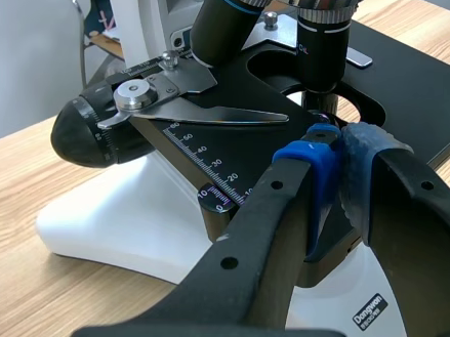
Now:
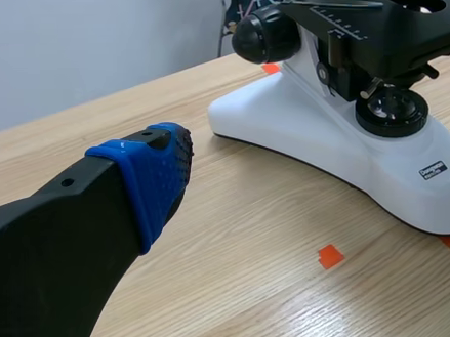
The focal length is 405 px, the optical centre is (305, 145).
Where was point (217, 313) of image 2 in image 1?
out of view
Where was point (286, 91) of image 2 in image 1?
[153, 190]
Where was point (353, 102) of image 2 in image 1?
hidden
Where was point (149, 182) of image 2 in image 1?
on the gripper
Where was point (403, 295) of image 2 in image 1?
out of view
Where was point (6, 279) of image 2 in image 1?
on the gripper
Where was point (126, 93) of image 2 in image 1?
out of view
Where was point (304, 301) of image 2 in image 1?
out of view
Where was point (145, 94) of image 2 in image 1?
out of view
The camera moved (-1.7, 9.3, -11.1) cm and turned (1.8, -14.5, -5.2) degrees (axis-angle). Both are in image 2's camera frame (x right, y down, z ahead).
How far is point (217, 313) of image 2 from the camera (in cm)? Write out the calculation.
Match in image 1: out of view, so can't triangulate
Estimated depth: about 31.1 cm
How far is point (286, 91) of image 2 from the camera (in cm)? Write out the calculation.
Match in image 1: (153, 190)
Lens distortion: small
Without the rotation = (153, 190) rotated by (-1.8, 14.5, 5.2) degrees = (258, 191)
Disparity in y = 191 - 91 = 100 px
Pixels from centre = 191 - 145 = 46 px
Depth = (focal length * move down - pixels from centre * move ahead) / disparity = (405 * 9.3 - 46 * (-11.1)) / 100 = (3766.5 - (-510.6)) / 100 = 4277.1 / 100 = 42.8 cm
